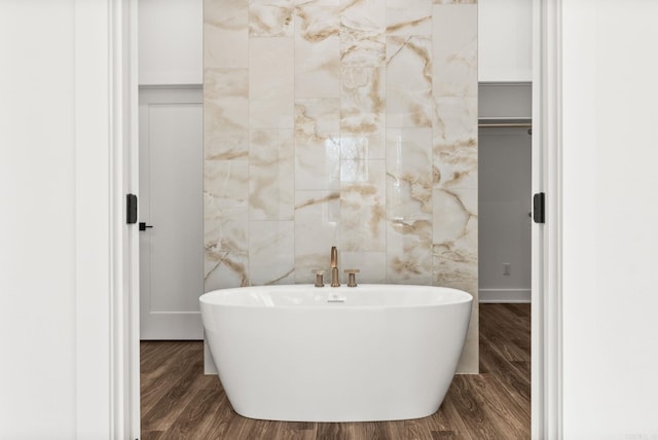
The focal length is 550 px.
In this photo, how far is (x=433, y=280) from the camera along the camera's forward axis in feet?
11.1

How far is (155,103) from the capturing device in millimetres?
4262

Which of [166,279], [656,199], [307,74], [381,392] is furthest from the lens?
[166,279]

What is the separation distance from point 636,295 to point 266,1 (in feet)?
9.16

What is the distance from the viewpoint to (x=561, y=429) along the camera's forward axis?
4.37 ft

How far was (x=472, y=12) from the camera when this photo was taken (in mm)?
3334

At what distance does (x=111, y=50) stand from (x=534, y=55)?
3.53 ft

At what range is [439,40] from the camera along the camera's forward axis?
3350 mm

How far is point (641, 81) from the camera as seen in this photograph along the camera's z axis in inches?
50.6

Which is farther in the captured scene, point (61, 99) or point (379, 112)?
point (379, 112)

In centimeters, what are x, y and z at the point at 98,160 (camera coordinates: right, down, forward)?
(-57, -15, 134)

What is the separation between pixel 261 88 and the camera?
3354 mm

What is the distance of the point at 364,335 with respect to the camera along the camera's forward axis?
2.51 metres

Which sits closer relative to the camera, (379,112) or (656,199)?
(656,199)

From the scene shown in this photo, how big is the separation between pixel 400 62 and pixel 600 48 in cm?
214

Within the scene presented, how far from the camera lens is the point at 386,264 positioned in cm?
338

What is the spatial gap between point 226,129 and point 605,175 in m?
2.47

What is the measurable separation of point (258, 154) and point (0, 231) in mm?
2252

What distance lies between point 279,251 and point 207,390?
904 millimetres

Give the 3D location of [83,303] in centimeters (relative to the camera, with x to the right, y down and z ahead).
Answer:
(-60, 21, 135)

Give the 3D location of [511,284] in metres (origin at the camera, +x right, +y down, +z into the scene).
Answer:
(1.95, 0.69, 5.85)

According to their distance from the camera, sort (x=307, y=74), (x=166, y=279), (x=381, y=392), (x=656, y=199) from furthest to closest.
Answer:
(x=166, y=279), (x=307, y=74), (x=381, y=392), (x=656, y=199)

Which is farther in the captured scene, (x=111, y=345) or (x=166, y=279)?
(x=166, y=279)
